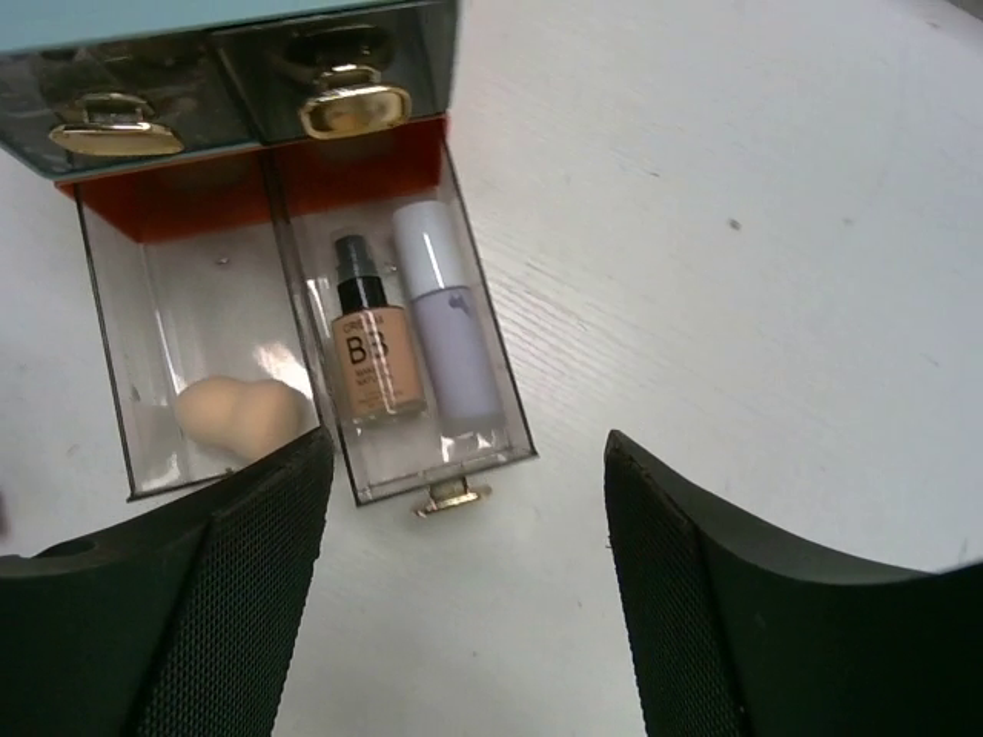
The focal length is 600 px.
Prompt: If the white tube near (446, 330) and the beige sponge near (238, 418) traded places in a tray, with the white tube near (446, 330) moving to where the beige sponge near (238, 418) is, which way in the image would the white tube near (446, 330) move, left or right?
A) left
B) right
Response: A) left

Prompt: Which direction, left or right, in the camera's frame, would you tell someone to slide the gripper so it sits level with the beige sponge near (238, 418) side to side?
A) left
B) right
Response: A) left

